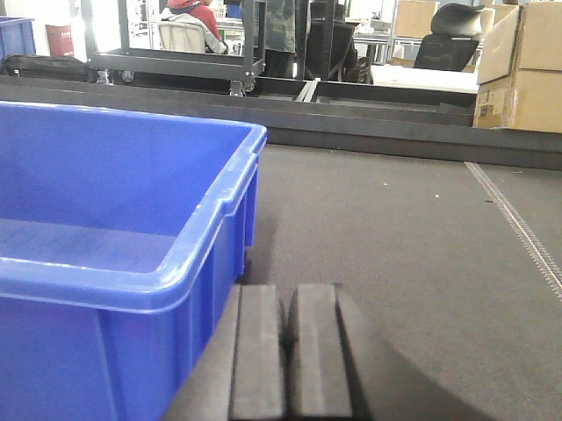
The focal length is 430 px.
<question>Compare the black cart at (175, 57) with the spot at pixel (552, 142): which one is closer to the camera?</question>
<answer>The spot at pixel (552, 142).</answer>
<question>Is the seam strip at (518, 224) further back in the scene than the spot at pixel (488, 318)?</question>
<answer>yep</answer>
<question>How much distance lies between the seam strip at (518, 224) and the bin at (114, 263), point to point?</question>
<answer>0.613 meters</answer>
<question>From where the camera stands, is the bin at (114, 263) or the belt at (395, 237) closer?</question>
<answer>The bin is closer to the camera.</answer>
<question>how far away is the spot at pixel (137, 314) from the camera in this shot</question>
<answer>Its depth is about 0.244 meters.</answer>
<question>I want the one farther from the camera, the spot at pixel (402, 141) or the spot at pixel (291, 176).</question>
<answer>It's the spot at pixel (402, 141).</answer>
